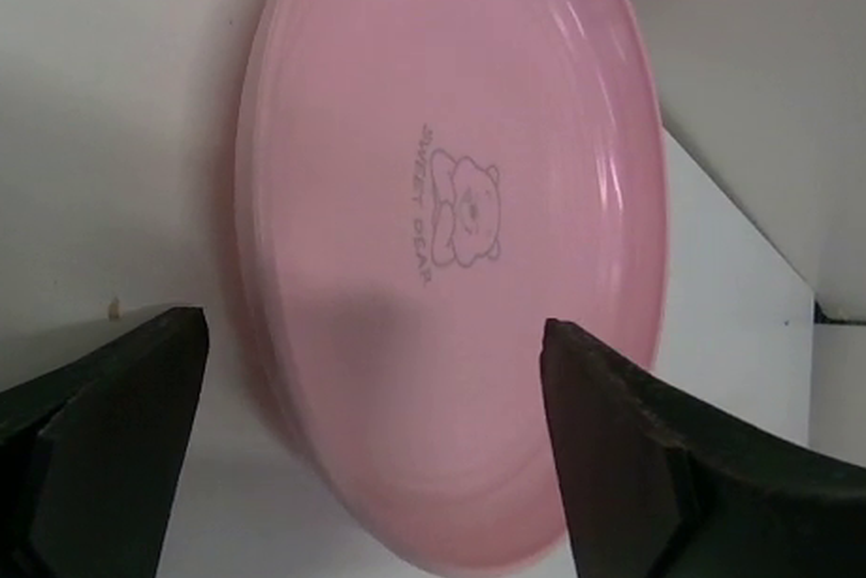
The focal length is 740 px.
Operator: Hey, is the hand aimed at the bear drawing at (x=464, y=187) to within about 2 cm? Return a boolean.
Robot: False
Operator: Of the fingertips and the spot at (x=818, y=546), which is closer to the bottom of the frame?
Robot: The spot at (x=818, y=546)
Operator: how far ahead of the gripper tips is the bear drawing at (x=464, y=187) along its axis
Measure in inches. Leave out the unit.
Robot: 2.6
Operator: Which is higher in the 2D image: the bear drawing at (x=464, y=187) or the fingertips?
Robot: The bear drawing at (x=464, y=187)
